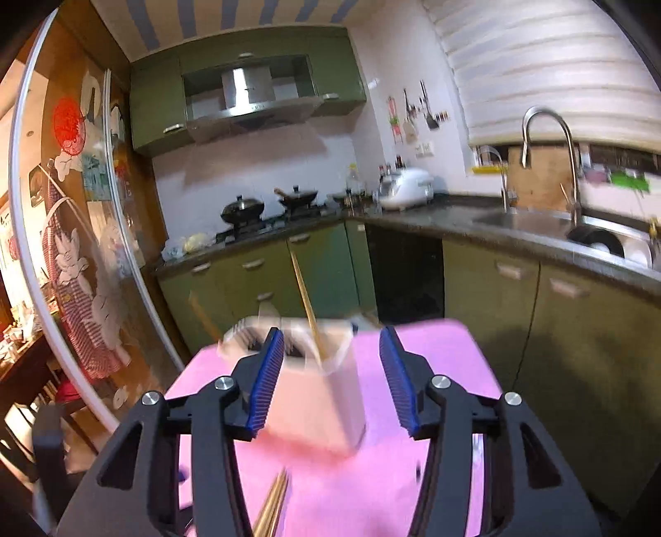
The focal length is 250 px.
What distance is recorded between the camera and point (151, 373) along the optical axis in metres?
0.95

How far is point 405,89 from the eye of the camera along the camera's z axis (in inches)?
53.27

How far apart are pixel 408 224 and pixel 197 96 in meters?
1.96

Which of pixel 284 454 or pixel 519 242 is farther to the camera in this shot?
pixel 519 242

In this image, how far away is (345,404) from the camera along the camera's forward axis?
8.38 inches

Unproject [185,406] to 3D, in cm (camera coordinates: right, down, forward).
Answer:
(-4.8, 4.5, 6.8)

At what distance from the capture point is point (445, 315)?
3.123ft

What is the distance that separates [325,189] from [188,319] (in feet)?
4.90

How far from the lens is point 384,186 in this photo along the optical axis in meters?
1.34

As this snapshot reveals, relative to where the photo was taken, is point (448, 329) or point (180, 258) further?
point (180, 258)

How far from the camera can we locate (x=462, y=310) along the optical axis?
84.0cm

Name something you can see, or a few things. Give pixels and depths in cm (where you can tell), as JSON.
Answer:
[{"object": "chopstick", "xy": [307, 306]}, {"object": "holder", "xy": [317, 397], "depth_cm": 21.1}]

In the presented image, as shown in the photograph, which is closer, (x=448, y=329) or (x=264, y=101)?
(x=448, y=329)

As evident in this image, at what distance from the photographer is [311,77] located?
1460mm

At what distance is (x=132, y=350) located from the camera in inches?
33.60

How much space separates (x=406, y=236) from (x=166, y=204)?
179.4 cm

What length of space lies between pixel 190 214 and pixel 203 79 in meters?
1.09

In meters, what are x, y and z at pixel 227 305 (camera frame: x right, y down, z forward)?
(-0.644, 0.205, 1.526)
